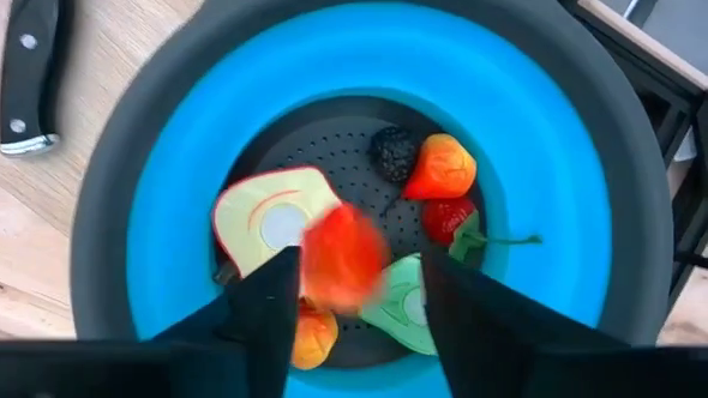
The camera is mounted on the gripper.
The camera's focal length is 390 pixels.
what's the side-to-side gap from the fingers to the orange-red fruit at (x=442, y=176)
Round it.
right: 4 cm
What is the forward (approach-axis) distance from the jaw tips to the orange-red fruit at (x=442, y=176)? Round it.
roughly 8 cm
